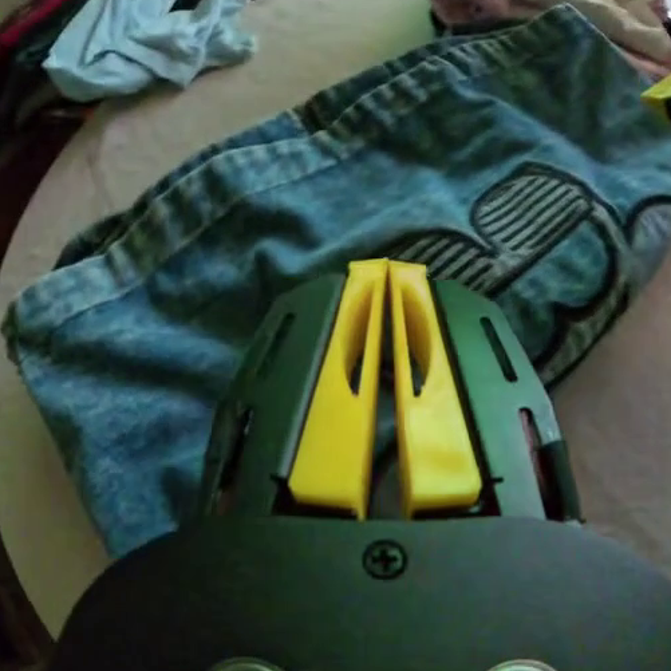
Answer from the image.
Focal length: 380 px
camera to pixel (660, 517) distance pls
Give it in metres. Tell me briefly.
Pixel (660, 517) has a depth from the camera of 0.188 metres.

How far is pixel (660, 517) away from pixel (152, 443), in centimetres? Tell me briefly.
The 3D distance between pixel (660, 517) and pixel (152, 443) comes to 33.5 centimetres.

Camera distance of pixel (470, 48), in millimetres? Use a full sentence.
From where the picture was taken, pixel (470, 48) is about 245 millimetres away.

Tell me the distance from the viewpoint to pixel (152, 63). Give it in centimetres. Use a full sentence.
Seen from the camera, pixel (152, 63) lies at a depth of 34.7 centimetres.

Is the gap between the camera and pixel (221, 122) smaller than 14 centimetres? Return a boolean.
False

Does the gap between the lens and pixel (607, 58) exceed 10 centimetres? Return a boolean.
True

